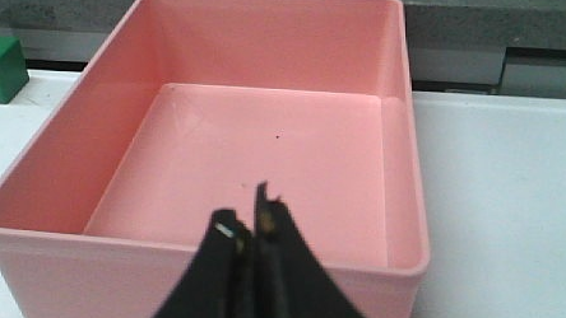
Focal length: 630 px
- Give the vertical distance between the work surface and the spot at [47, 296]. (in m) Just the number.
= 0.052
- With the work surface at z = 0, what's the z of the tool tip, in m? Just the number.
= 0.249
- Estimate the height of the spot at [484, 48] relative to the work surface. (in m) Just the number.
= 0.046
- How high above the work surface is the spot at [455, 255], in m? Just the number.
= 0.000
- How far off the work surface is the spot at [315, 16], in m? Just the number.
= 0.087
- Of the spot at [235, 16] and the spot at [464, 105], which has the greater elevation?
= spot at [235, 16]
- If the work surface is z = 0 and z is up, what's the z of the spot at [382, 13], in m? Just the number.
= 0.092
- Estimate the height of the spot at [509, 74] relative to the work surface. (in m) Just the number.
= 0.019
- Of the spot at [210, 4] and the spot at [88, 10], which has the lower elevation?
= spot at [88, 10]
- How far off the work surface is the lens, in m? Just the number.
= 0.338
